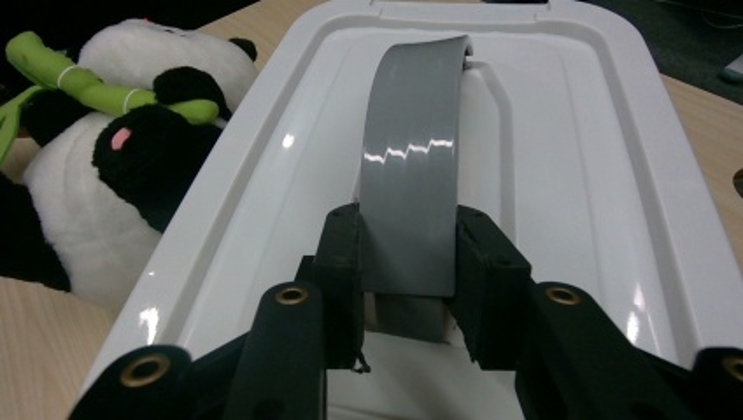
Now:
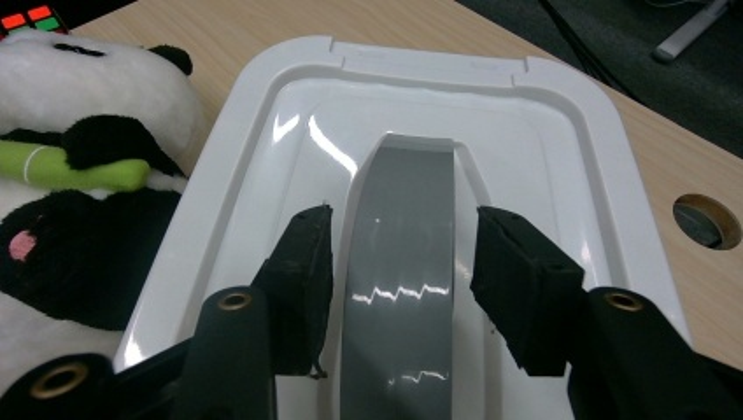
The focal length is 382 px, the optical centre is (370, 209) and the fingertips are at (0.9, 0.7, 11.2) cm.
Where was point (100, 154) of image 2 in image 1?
[182, 93]
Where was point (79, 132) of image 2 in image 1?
[166, 76]
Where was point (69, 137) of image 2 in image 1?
[158, 81]
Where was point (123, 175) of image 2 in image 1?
[197, 110]
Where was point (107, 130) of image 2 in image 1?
[188, 76]
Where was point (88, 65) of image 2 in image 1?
[177, 40]
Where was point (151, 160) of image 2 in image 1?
[219, 104]
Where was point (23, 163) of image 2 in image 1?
[124, 99]
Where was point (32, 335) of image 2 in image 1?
[117, 237]
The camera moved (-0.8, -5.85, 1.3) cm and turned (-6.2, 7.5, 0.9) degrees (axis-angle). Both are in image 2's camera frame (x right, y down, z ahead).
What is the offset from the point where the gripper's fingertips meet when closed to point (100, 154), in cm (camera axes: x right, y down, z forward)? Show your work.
In image 1: (182, 93)
Lens distortion: small
Without the rotation = (182, 93) rotated by (6.2, -7.5, -0.9) degrees = (103, 38)
Disparity in y = 38 - 154 = -116 px
Pixels from centre = 38 - 209 = -171 px
Depth = (focal length * move down - pixels from centre * move ahead) / disparity = (382 * (-5.85) - (-171) * 1.3) / (-116) = (-2234.7 - (-222.3)) / (-116) = -2012.4 / (-116) = 17.3 cm
Right of the camera ≈ -12.4 cm
Down from the camera ≈ -2.5 cm
Offset = (right, down, depth) - fingertips = (-12.4, -2.5, 17.3) - (0.9, 0.7, 11.2) = (-13.3, -3.2, 6.1) cm
Between the fingers? no
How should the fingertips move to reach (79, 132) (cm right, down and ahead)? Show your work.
In image 1: (166, 76)
Lens distortion: small
Without the rotation = (166, 76) rotated by (6.2, -7.5, -0.9) degrees = (82, 17)
Disparity in y = 17 - 132 = -115 px
Pixels from centre = 17 - 209 = -192 px
Depth = (focal length * move down - pixels from centre * move ahead) / disparity = (382 * (-5.85) - (-192) * 1.3) / (-115) = (-2234.7 - (-249.6)) / (-115) = -1985.1 / (-115) = 17.3 cm
Right of the camera ≈ -13.4 cm
Down from the camera ≈ -3.5 cm
Offset = (right, down, depth) - fingertips = (-13.4, -3.5, 17.3) - (0.9, 0.7, 11.2) = (-14.3, -4.2, 6.1) cm
Between the fingers? no
